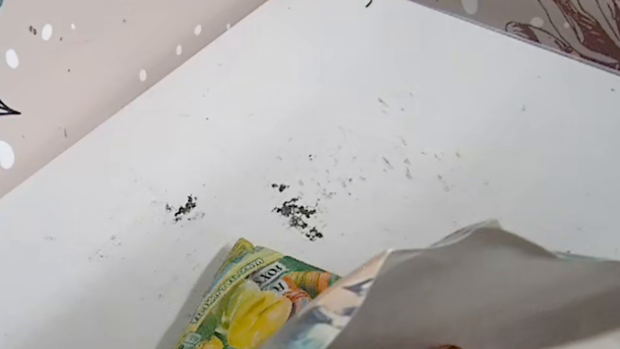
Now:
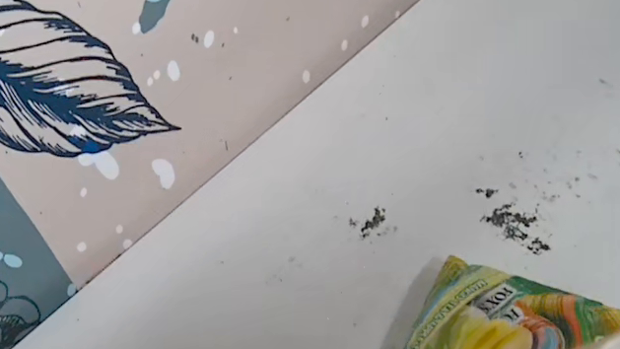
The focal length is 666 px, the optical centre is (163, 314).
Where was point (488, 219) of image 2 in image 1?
[278, 210]
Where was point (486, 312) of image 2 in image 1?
[259, 284]
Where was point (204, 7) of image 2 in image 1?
[41, 2]
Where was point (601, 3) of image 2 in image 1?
[388, 34]
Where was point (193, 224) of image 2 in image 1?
[29, 203]
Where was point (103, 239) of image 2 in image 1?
out of view
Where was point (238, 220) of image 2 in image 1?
[69, 201]
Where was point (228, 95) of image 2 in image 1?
[66, 86]
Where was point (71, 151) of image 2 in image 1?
out of view
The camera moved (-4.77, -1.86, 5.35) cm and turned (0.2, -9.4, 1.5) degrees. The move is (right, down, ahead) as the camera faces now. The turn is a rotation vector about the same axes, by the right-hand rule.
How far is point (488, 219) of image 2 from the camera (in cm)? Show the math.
Match in image 1: (278, 210)
Lens distortion: small, but non-square pixels can throw off triangulation
Depth by eye ≈ 45.7 cm
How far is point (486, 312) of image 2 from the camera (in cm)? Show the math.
Match in image 1: (259, 284)
Lens distortion: small
Without the rotation = (259, 284) rotated by (-0.2, 9.4, -1.5) degrees = (373, 281)
Parallax in x = 373 - 486 = -113 px
Pixels from centre = 373 - 163 = 210 px
Depth = (focal length × move right - pixels from centre × move ahead) / parallax = (666 × (-4.77) - 210 × 5.35) / (-113) = (-3176.82 - 1123.5) / (-113) = -4300.32 / (-113) = 38.1 cm
